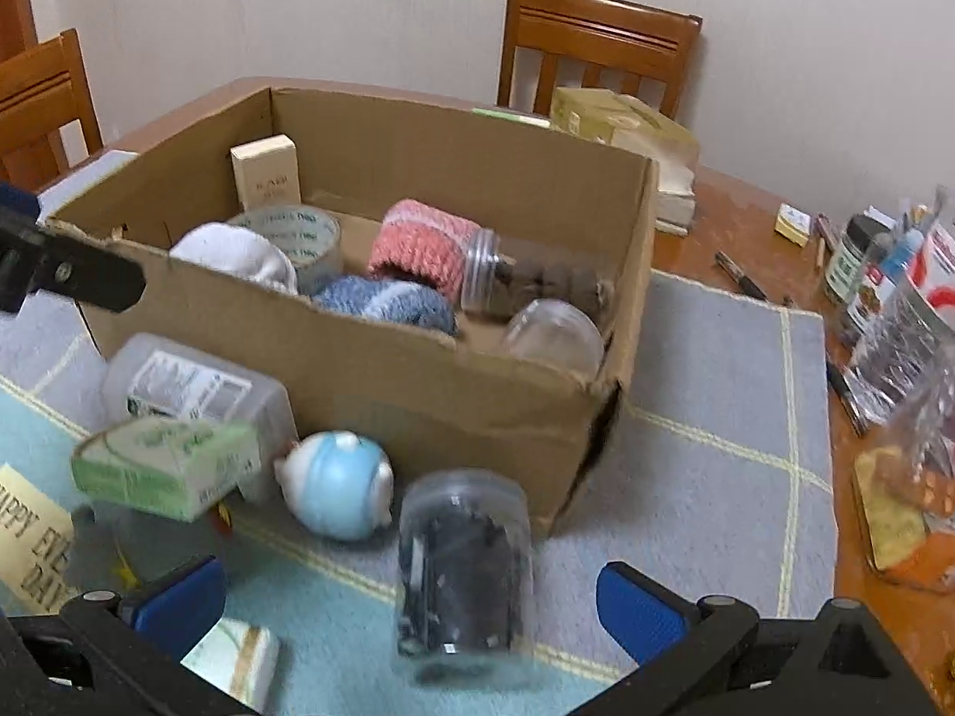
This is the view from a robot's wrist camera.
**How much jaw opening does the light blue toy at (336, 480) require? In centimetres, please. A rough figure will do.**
5 centimetres

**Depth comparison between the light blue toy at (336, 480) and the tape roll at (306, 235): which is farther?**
The tape roll

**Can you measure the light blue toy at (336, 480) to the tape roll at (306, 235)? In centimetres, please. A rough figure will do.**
21 centimetres

